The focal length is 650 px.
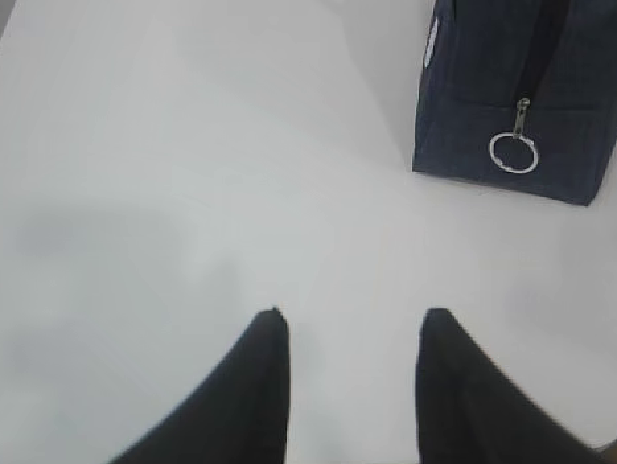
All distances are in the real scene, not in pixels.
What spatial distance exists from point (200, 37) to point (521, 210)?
8.75 inches

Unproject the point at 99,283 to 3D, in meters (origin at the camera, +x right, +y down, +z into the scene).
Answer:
(-0.093, 0.023, 0.301)

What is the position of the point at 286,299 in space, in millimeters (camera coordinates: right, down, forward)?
(-10, 30, 290)

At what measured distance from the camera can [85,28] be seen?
41.1 cm

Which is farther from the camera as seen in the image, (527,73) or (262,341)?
(527,73)

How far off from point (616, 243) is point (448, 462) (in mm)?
238

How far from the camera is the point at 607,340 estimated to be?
26.9cm

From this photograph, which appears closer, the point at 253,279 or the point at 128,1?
the point at 253,279

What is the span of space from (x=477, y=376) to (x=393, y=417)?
0.17 m

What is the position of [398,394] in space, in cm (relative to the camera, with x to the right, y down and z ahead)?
(3.6, 6.4, 26.2)

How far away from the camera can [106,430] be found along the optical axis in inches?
10.32

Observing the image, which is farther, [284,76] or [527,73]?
[284,76]

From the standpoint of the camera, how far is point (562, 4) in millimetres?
225

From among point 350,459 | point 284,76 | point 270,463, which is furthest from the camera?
point 284,76

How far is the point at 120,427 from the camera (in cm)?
26.2

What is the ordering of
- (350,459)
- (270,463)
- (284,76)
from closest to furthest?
(270,463), (350,459), (284,76)

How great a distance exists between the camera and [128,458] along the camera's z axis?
0.08 metres

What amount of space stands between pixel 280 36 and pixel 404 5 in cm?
8.4

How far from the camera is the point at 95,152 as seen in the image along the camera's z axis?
34.8 centimetres

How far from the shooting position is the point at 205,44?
0.40m

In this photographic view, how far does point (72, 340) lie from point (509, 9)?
221mm

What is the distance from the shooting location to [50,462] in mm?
256

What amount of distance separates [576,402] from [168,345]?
0.545 feet
